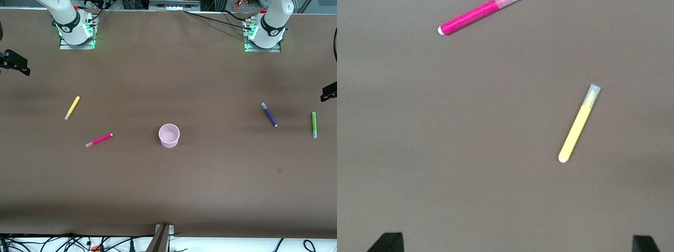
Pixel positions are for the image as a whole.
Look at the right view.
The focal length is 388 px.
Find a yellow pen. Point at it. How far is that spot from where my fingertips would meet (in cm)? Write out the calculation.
Where the fingertips would meet: pixel (521, 243), depth ≈ 16.4 cm
Yellow pen: pixel (578, 124), depth ≈ 60.2 cm
Forward = object depth - fingertip depth = 60.2 - 16.4 = 43.8 cm
Right of the fingertips ≈ 5.9 cm
Down from the fingertips ≈ -2.6 cm
Straight-line distance = √(forward² + right² + down²) = √(43.8² + 5.9² + (-2.6)²) = 44.3 cm
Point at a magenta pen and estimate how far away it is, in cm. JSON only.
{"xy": [479, 14], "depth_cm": 57.1}
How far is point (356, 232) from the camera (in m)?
0.67
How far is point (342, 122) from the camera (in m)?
0.63
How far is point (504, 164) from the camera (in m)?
0.63
